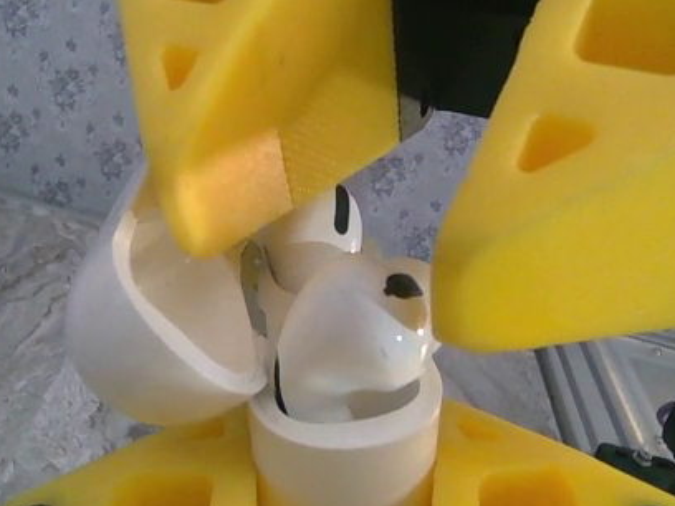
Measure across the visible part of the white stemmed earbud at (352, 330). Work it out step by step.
Physical size ≈ 1.7 cm
Edge pixels: (347, 255), (358, 417)
Size in the image = √((358 − 347)² + (417 − 255)²) = 162 px
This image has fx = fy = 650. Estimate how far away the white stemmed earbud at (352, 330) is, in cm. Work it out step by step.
Depth = focal length × physical size ÷ size in the image = 650 × 1.7 ÷ 162 = 6.8 cm
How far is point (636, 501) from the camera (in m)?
0.07
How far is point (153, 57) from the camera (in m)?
0.07
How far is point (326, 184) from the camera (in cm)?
9.5
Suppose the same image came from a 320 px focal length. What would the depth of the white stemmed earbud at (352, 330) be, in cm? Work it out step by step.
Depth = focal length × physical size ÷ size in the image = 320 × 1.7 ÷ 162 = 3.4 cm
